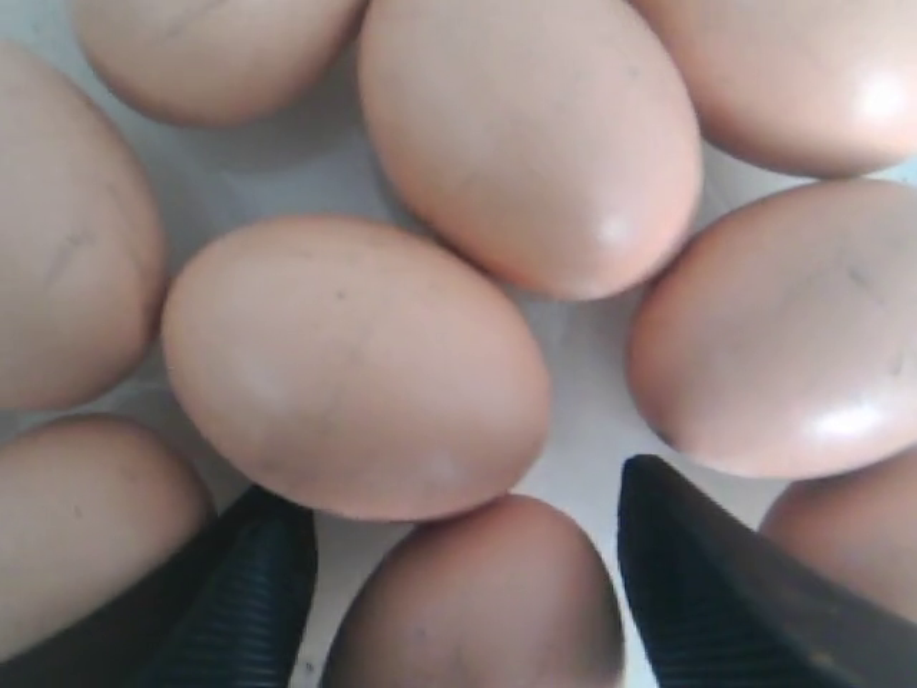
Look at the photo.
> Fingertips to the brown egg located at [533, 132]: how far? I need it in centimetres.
6.6
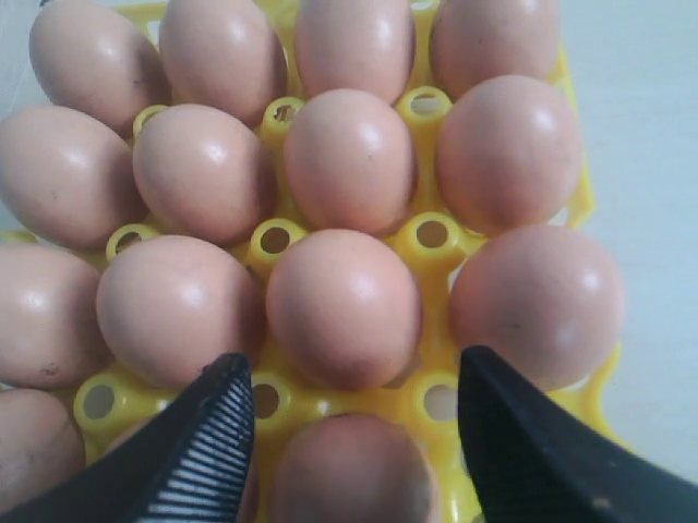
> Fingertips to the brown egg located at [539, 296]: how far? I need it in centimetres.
4.7
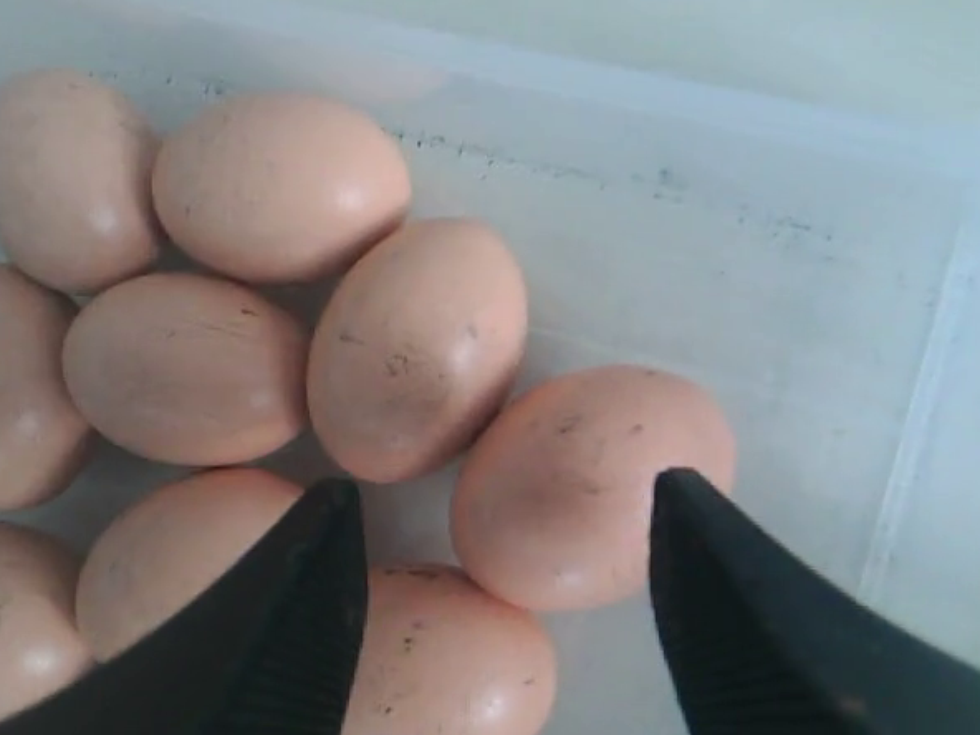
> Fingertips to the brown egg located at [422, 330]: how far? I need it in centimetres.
4.6
